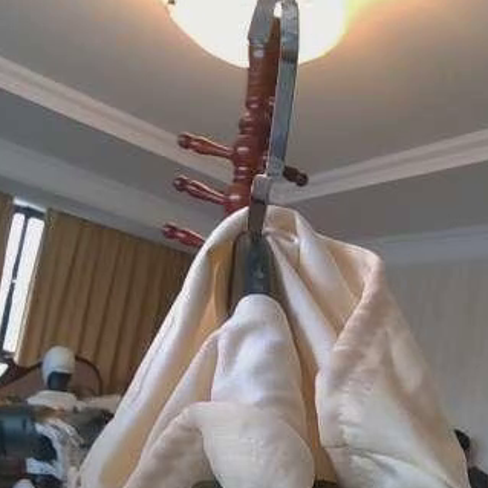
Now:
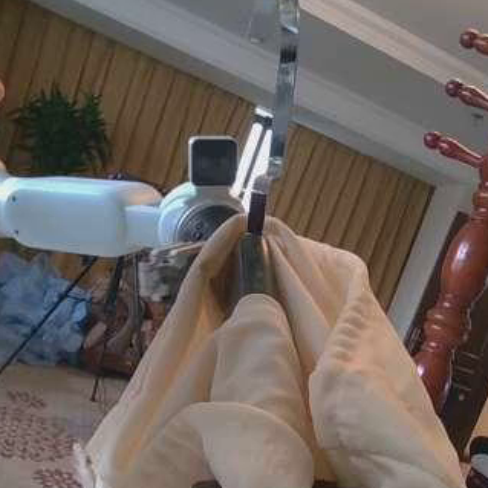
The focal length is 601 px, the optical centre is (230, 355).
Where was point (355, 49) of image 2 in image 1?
[102, 140]
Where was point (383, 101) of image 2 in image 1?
[138, 185]
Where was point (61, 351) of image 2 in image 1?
out of view
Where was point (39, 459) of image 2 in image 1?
out of view
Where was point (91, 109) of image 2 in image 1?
out of view
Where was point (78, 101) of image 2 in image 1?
out of view
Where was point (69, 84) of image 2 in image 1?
out of view
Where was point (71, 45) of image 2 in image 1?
out of view
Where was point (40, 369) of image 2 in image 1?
out of view
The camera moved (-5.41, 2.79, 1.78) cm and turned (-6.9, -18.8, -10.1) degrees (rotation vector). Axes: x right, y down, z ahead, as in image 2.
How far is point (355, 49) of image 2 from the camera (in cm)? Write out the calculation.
Match in image 1: (102, 140)
Lens distortion: small
Corrected for the turn = (102, 140) rotated by (6.9, 18.8, 10.1) degrees = (347, 53)
Disparity in x = 347 - 355 = -8 px, too small to triangulate
Estimated depth ≈ 359.2 cm
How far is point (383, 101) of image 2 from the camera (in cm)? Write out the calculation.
Match in image 1: (138, 185)
Lens distortion: small
Corrected for the turn = (138, 185) rotated by (6.9, 18.8, 10.1) degrees = (377, 104)
Disparity in x = 377 - 383 = -6 px, too small to triangulate
Estimated depth ≈ 433.8 cm
